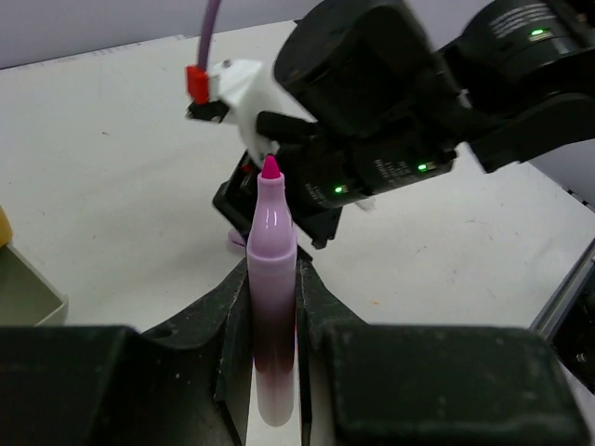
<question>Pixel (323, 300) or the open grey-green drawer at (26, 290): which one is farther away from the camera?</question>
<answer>The open grey-green drawer at (26, 290), it's more distant.</answer>
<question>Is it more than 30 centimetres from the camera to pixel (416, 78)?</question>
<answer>No</answer>
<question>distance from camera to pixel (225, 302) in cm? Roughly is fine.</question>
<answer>Its depth is about 10 centimetres.</answer>
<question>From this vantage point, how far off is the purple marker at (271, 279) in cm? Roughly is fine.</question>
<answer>11 centimetres.</answer>
